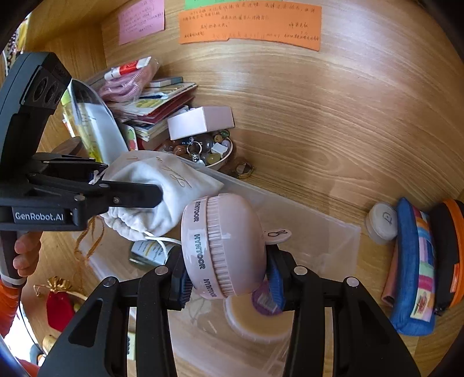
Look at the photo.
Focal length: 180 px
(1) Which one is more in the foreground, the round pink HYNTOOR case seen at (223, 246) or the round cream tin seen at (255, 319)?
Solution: round pink HYNTOOR case
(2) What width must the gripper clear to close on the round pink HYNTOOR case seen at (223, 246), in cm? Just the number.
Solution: 4.0
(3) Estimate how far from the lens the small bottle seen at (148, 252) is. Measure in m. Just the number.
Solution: 0.160
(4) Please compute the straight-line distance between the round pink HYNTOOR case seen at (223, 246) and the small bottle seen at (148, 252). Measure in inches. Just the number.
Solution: 4.7
